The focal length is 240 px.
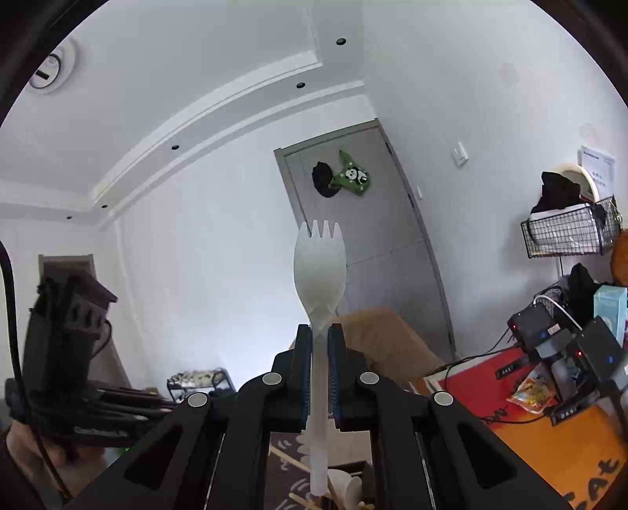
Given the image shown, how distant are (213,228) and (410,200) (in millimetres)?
1556

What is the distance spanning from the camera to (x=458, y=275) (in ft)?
4.188

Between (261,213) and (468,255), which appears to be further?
(261,213)

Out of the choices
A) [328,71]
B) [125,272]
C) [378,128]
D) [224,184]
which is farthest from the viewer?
[125,272]

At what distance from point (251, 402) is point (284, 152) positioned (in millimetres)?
1933

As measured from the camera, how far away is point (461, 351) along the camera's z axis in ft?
4.891

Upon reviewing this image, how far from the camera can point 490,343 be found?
3.303 ft

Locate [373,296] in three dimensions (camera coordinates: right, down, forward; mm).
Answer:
(397, 186, 1699)

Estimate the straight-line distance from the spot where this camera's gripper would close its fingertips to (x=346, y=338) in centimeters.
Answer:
65.4

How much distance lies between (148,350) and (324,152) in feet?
8.460

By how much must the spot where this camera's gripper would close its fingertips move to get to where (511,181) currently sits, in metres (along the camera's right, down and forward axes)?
(0.625, -0.326, 0.427)

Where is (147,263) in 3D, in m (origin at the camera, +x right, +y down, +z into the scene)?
(-1.666, -0.068, 1.946)

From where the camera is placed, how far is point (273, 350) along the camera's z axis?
5.957ft

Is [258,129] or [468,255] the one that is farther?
[258,129]

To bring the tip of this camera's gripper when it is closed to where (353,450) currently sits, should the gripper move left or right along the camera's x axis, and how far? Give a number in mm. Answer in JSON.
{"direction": "right", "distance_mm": 63}

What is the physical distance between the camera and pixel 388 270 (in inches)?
66.02

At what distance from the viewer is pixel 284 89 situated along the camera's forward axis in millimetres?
1442

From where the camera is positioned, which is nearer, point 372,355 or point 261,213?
point 372,355

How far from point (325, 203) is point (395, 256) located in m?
0.630

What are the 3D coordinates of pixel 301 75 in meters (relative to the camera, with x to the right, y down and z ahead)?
(-0.121, -1.406, 1.326)

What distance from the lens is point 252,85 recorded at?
131.8 cm

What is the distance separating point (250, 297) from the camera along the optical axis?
181.6 centimetres

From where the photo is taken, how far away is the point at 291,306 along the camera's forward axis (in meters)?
1.778

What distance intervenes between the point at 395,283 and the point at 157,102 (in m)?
2.246

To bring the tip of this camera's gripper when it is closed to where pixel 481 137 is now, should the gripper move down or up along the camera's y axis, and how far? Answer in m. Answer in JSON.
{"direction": "up", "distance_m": 0.506}

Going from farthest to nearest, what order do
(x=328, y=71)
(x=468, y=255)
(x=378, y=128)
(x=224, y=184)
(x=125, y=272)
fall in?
(x=125, y=272) > (x=224, y=184) > (x=378, y=128) > (x=328, y=71) > (x=468, y=255)

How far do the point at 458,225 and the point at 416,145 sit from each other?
536 millimetres
